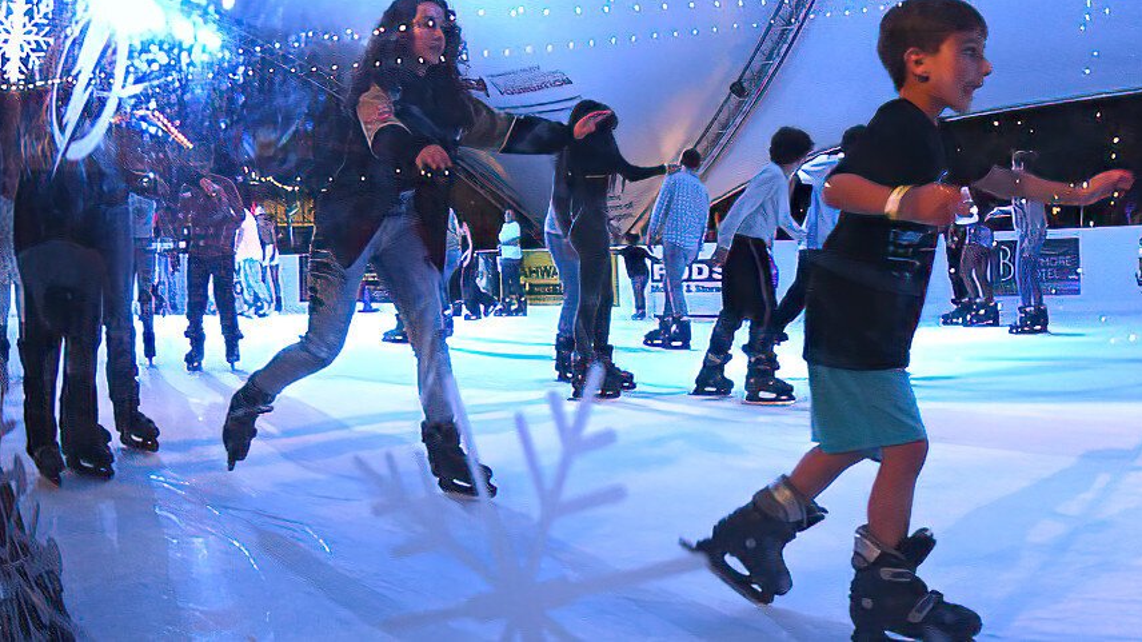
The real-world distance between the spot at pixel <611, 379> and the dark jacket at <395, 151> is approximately 0.90 metres.
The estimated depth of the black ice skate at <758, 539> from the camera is 4.09 metres.
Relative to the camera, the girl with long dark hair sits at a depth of 4.59 metres.
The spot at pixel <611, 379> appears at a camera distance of 4.56 metres.
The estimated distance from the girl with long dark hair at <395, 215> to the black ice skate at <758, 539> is 1.43 metres.
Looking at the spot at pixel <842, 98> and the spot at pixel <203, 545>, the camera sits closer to the spot at pixel <842, 98>.
